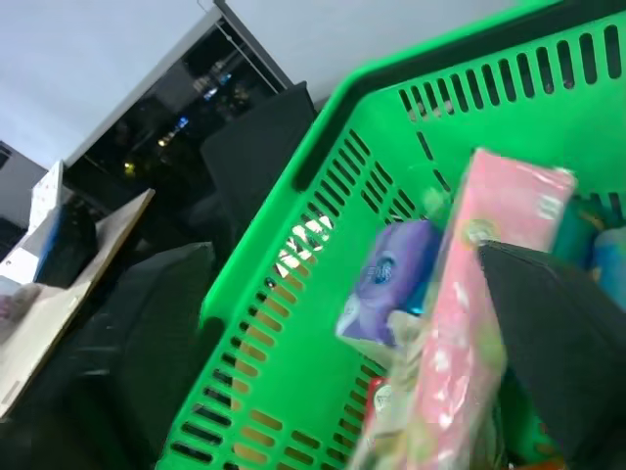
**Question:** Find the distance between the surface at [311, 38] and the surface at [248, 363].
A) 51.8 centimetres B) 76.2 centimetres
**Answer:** B

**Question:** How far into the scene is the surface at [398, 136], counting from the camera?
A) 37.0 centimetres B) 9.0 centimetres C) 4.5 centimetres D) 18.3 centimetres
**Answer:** A

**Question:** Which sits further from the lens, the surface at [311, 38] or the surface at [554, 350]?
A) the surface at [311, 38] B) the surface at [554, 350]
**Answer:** A

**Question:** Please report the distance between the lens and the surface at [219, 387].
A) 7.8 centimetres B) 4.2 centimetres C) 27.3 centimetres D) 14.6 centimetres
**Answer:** C

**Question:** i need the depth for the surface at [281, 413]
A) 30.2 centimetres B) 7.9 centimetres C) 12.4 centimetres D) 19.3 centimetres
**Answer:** A

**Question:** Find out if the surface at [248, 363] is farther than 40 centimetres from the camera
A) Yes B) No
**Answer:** B

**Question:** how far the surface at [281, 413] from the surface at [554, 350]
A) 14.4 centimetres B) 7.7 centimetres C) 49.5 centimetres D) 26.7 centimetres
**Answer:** D

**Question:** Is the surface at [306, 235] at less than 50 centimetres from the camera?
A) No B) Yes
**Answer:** B

